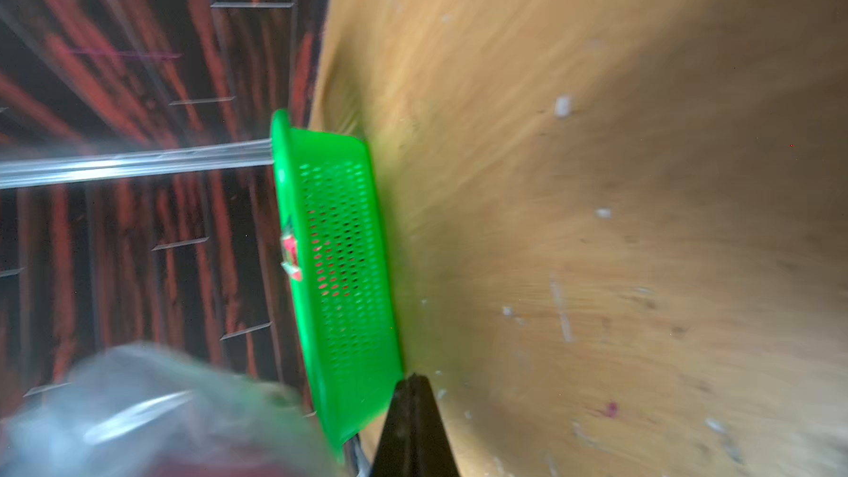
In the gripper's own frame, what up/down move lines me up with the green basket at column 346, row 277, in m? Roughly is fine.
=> Down: 0.12 metres
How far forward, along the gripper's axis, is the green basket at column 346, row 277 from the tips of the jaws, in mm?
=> ~214 millimetres
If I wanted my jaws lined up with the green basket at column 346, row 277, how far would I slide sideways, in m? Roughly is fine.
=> Left: 0.06 metres
